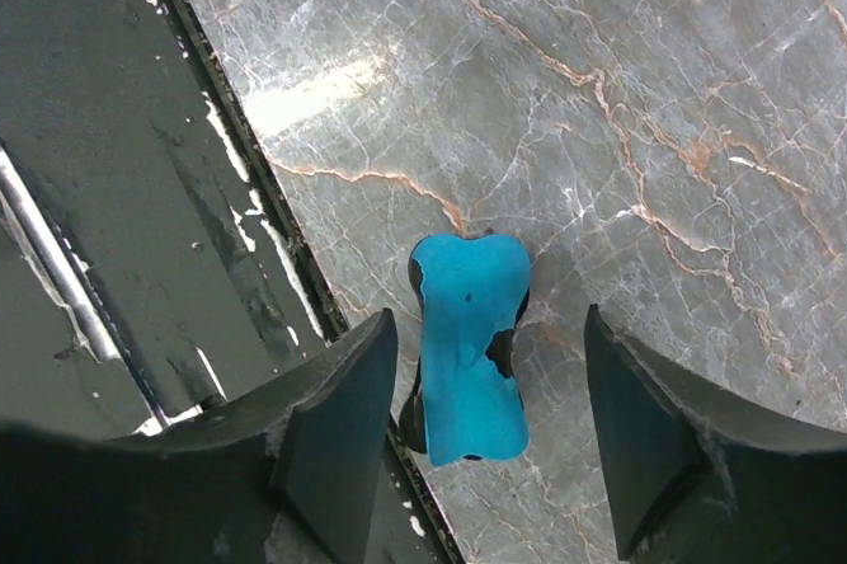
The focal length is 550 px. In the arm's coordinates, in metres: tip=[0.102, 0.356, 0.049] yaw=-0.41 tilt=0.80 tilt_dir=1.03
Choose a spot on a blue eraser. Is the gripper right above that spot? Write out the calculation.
Blue eraser: at (471, 341)
Spot straight below the gripper: (484, 312)
Offset right in the picture ≈ -0.004 m
Offset up in the picture ≈ -0.009 m
Picture right, in the arm's axes = (cos(yaw), sin(yaw)) = (cos(-0.41), sin(-0.41)) = (0.917, -0.399)
Picture up, in the arm's axes = (-sin(yaw), cos(yaw)) = (0.399, 0.917)
Move = offset right * picture right + offset up * picture up = -0.004 * (0.917, -0.399) + (-0.009) * (0.399, 0.917) = (-0.007, -0.007) m
Goal = tip + move = (0.102, 0.356) + (-0.007, -0.007) = (0.095, 0.349) m
Length of the move = sqrt((-0.007)^2 + (-0.007)^2) = 0.010 m
Lined up (within 0.02 m)? 0.010 < 0.02, so yes
